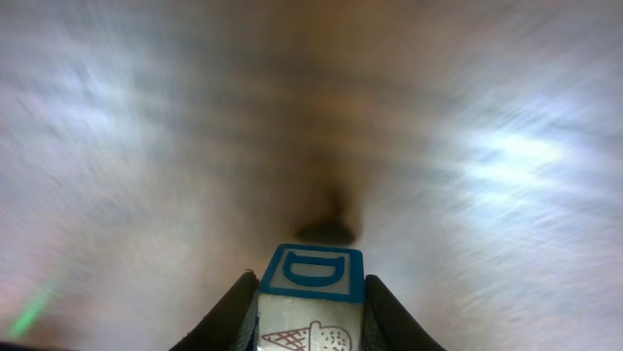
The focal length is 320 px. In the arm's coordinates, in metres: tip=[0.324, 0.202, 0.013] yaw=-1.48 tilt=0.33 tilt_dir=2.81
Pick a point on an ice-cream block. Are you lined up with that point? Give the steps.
Ice-cream block: pixel (310, 298)
Spot straight below the gripper: (317, 229)
Gap right in the picture ≈ 0.001 m
Gap up in the picture ≈ 0.016 m, after correcting for the viewing angle (in raw pixels, the point is below the landing spot)
Picture right, in the arm's axes = (cos(yaw), sin(yaw)) = (cos(-1.48), sin(-1.48)) = (0.091, -0.996)
Picture up, in the arm's axes = (-sin(yaw), cos(yaw)) = (0.996, 0.091)
Move = gap right × picture right + gap up × picture up = 0.001 × (0.091, -0.996) + 0.016 × (0.996, 0.091) = (0.016, 0.000) m
New position = tip + move = (0.324, 0.202) + (0.016, 0.000) = (0.340, 0.202) m
Length of the move = √(0.016² + 0.000²) = 0.016 m
Lined up (within 0.02 m)? 0.016 < 0.02, so yes
